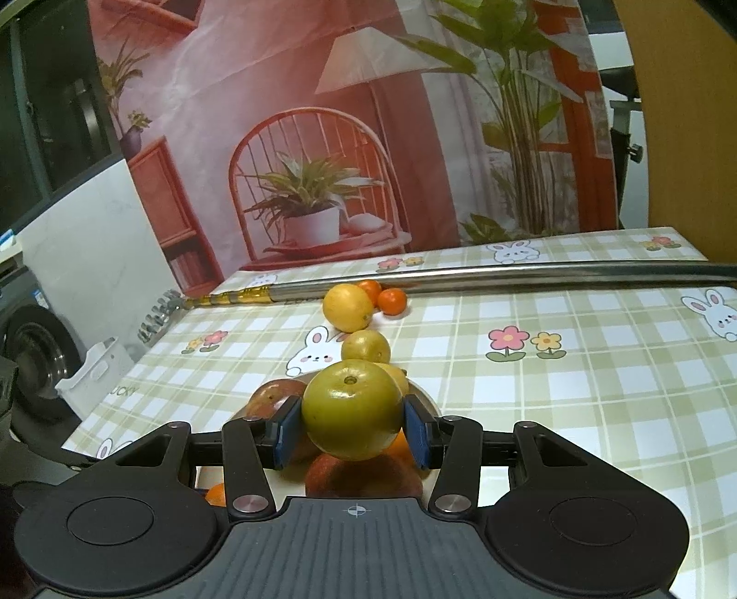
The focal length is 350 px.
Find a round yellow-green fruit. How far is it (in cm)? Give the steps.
Position in the image: (351, 402)
Endpoints: (301, 410), (402, 410)
Size in pixels = 402 - 301 = 101 px
True size ~ 4.0 cm
Distance = focal length * true size / size in pixels = 350 * 4.0 / 101 = 13.9 cm
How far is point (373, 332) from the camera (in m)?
0.322
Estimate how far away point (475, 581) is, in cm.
3.8
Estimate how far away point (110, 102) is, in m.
0.677
